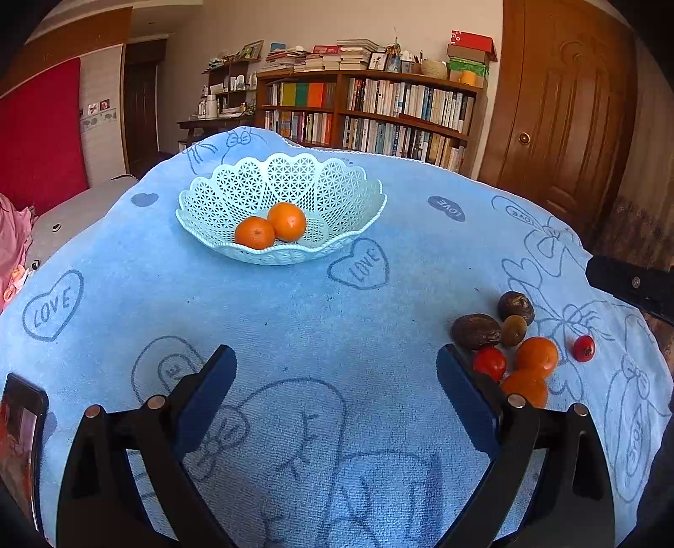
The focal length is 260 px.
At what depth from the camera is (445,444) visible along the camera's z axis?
0.401 ft

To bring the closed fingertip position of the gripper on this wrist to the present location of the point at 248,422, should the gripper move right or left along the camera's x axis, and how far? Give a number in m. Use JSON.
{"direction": "left", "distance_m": 0.049}

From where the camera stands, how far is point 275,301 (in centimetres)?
20.5

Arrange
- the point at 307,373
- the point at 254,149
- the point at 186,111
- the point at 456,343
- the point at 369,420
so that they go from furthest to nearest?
1. the point at 186,111
2. the point at 254,149
3. the point at 456,343
4. the point at 307,373
5. the point at 369,420

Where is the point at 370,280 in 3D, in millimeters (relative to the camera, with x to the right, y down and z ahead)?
(33, 3, 237)

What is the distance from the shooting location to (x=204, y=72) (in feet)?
6.439

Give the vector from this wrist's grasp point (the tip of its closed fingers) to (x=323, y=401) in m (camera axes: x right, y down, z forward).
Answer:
(-0.006, 0.040, 0.013)

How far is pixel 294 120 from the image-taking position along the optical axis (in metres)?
1.628

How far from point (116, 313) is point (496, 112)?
162.4 centimetres

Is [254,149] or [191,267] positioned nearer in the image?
[191,267]

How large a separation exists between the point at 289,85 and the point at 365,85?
0.668 m

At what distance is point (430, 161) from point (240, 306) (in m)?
1.343

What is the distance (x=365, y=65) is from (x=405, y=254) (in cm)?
143.8

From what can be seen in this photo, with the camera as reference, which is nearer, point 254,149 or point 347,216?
point 347,216

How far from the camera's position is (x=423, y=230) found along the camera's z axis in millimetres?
315

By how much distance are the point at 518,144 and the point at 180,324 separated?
1.568 meters

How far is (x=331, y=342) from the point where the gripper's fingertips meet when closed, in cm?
5.0

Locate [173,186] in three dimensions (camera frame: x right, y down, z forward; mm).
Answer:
(-209, -117, 275)

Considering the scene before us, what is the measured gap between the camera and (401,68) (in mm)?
1033

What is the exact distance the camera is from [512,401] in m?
0.063

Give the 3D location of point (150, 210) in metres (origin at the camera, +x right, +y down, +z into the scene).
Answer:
(-0.207, -0.074, 0.231)

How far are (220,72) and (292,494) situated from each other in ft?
10.212

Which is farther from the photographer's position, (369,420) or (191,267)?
(191,267)

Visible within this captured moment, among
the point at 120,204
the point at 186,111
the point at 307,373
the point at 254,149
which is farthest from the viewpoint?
the point at 186,111

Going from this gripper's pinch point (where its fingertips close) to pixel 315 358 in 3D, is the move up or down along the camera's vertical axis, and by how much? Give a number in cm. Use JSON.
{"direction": "down", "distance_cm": 1.9}

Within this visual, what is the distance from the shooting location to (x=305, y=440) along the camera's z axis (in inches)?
4.80

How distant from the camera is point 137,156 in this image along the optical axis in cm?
345.6
